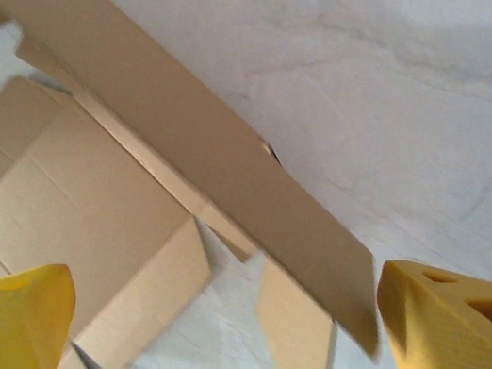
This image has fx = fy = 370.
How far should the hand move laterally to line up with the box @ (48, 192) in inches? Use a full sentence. The horizontal offset in the image from the tool tip to the box @ (48, 192) is 5.8 inches to the left.
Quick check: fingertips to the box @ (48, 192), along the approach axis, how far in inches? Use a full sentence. The approach depth from the fingertips to the box @ (48, 192) is about 7.7 inches.
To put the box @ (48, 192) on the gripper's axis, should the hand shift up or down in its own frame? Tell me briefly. Go down.
